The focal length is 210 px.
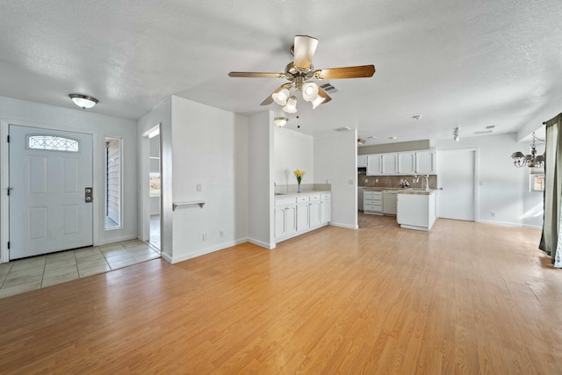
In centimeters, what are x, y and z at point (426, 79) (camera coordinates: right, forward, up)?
(183, 264, 136)

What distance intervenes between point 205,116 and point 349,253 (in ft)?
11.3

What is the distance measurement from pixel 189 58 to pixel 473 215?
26.5ft

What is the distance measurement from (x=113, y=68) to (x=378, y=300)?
12.8 ft

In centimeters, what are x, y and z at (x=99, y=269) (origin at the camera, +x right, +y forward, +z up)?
(-262, 304, -118)

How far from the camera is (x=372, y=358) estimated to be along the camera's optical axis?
1.53 m

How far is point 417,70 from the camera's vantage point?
242 centimetres

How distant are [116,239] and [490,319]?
19.1 ft

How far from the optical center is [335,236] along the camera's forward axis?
15.5 ft

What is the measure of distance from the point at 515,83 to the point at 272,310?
4099 millimetres

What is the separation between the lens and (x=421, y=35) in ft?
5.97

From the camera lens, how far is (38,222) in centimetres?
354

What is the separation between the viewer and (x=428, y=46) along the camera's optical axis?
6.46ft

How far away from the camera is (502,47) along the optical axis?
77.9 inches

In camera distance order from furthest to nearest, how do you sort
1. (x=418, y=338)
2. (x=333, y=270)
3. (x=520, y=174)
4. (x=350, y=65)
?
(x=520, y=174), (x=333, y=270), (x=350, y=65), (x=418, y=338)

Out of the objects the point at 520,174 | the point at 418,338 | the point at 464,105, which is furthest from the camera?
the point at 520,174

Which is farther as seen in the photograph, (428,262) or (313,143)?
(313,143)

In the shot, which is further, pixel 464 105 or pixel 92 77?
pixel 464 105

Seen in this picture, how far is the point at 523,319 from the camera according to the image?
76.2 inches

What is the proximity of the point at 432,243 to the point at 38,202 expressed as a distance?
7.19 meters

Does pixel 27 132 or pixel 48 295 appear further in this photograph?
pixel 27 132

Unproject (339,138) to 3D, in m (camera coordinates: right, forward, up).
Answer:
(1.58, 5.68, 1.33)

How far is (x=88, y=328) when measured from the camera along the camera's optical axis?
1847mm
